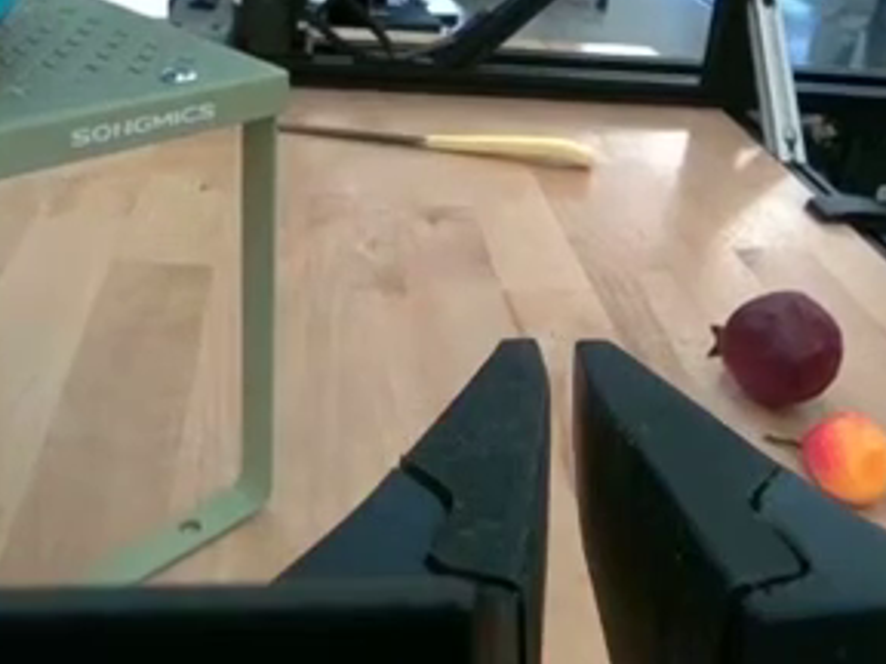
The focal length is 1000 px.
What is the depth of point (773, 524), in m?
0.065
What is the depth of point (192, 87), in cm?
25.7
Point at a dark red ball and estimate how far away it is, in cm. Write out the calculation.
Location: (776, 342)
Edges: (749, 304), (819, 394)
Size in pixels = sqrt((819 - 749)^2 + (394 - 304)^2) = 114 px
Real size: about 4.5 cm
Depth = focal length * real size / size in pixels = 1000 * 4.5 / 114 = 39.5 cm
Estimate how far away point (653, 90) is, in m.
0.801
